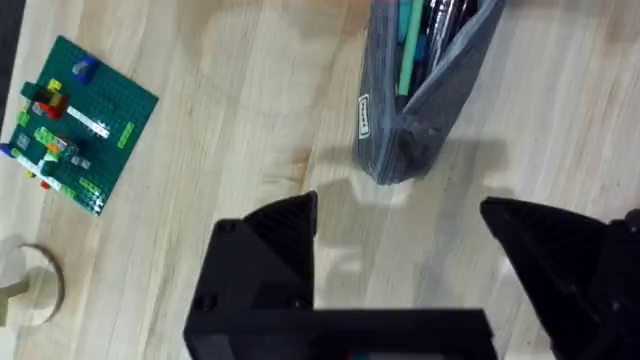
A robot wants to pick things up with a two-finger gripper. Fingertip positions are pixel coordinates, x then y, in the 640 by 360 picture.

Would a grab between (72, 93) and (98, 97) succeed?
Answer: No

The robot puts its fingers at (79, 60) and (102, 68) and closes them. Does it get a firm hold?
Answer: Yes

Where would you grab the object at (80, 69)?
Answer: [[69, 69], [111, 73]]

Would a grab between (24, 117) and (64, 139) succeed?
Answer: No

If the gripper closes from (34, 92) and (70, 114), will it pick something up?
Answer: Yes

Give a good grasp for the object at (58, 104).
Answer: [[48, 131], [55, 72]]

